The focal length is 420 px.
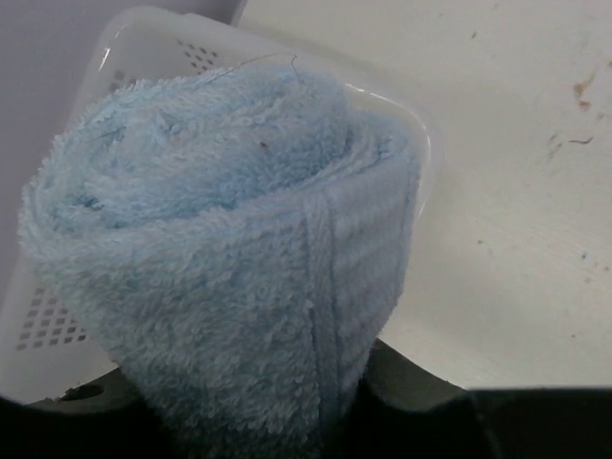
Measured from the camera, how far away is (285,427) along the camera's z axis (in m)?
0.073

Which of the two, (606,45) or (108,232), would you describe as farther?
(606,45)

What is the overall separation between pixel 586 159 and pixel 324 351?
34.1cm

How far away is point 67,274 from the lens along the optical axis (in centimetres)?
6.7

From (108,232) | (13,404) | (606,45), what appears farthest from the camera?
(606,45)

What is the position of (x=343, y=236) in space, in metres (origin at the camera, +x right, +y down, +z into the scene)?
(0.006, 0.001, 0.072)

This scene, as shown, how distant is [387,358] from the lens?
0.292 ft

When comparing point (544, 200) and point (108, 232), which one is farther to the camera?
point (544, 200)

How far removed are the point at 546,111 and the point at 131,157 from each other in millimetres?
350

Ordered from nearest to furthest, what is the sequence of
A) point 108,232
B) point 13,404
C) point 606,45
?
1. point 13,404
2. point 108,232
3. point 606,45

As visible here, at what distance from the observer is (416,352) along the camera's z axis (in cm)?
35.6

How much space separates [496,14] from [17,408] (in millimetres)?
404

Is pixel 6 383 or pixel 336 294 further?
pixel 6 383

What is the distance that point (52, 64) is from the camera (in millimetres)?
290

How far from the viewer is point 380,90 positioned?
0.865 feet

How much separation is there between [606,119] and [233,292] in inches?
14.44

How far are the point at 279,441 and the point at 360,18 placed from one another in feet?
1.221

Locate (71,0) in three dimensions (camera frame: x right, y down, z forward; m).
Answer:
(-0.161, -0.156, 0.281)

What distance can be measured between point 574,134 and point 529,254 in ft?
0.329

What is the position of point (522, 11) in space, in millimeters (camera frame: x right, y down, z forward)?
(175, -176, 336)

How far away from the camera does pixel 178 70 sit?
1.138 feet

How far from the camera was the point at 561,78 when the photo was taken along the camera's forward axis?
330mm

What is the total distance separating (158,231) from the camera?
0.218 feet
